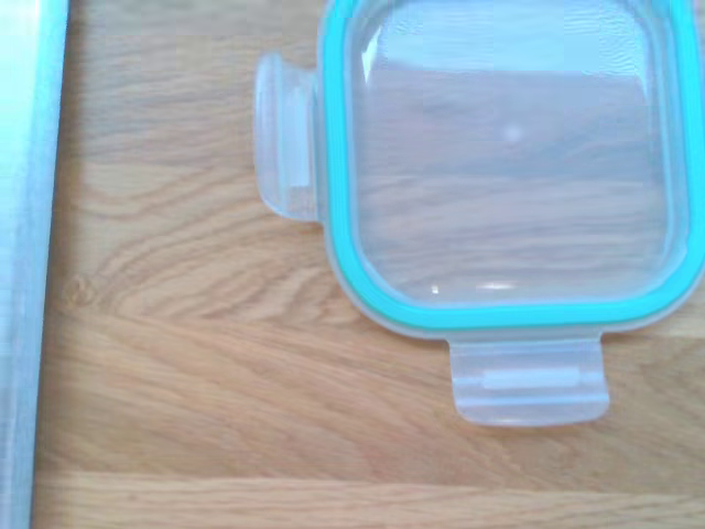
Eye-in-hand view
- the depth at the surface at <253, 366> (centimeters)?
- It's about 22.2 centimeters away.
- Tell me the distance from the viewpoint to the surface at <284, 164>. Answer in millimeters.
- Around 210 millimeters.
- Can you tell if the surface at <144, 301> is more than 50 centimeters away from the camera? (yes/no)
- no
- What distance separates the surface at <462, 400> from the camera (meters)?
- Roughly 0.213 meters from the viewpoint.
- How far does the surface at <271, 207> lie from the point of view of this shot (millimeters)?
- That's 208 millimeters.
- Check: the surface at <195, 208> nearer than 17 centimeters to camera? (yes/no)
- no
